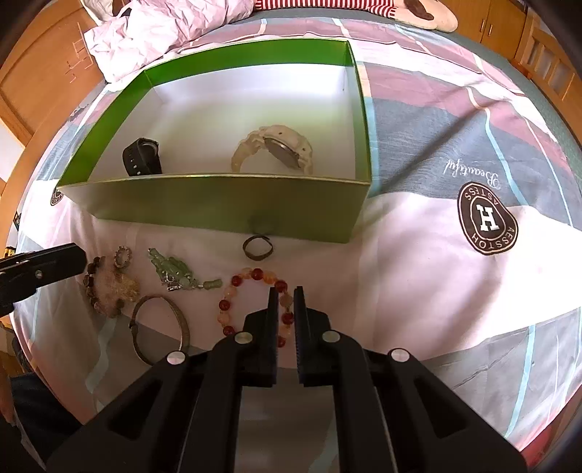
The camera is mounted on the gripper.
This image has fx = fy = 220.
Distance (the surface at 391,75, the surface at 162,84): 34cm
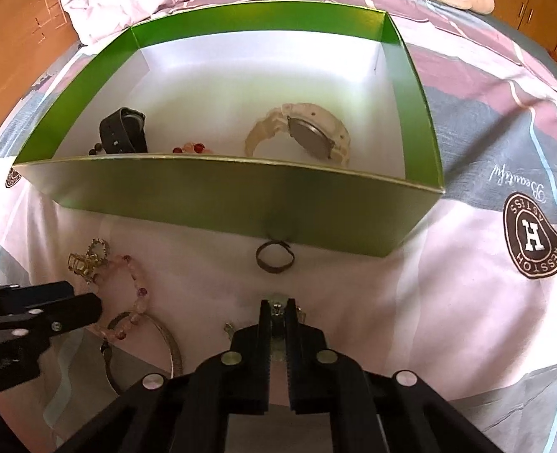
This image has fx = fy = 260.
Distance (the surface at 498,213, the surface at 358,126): 13cm
